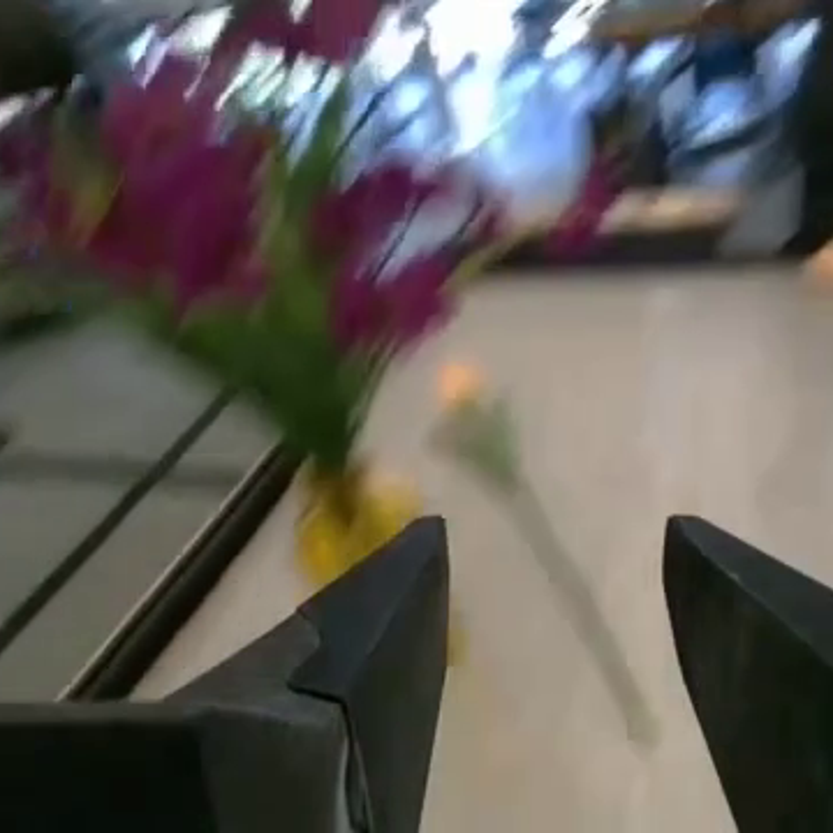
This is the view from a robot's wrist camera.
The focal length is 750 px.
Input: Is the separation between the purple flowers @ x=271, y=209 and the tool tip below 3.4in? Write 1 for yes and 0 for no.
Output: 0
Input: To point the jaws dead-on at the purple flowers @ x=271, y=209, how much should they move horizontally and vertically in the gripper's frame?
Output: 3.2in to the left / 1.5in up
